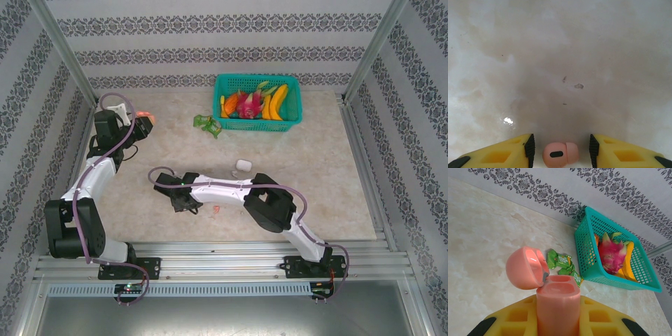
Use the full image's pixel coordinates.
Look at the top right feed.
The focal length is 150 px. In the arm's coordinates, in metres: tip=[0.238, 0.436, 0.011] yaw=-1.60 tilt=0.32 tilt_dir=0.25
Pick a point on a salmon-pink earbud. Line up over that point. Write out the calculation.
Salmon-pink earbud: at (558, 156)
Spot straight below the gripper: (562, 141)
Gap right in the picture ≈ -0.002 m
Gap up in the picture ≈ -0.004 m
Picture right, in the arm's axes = (cos(yaw), sin(yaw)) = (cos(-1.60), sin(-1.60)) = (-0.029, -1.000)
Picture up, in the arm's axes = (-sin(yaw), cos(yaw)) = (1.000, -0.029)
Move = gap right · picture right + gap up · picture up = -0.002 · (-0.029, -1.000) + (-0.004) · (1.000, -0.029) = (-0.004, 0.002) m
Goal = tip + move = (0.238, 0.436) + (-0.004, 0.002) = (0.234, 0.438) m
Distance to move = √((-0.004)² + 0.002²) = 0.004 m
Already lined up (within 0.02 m)? 0.004 < 0.02, so yes
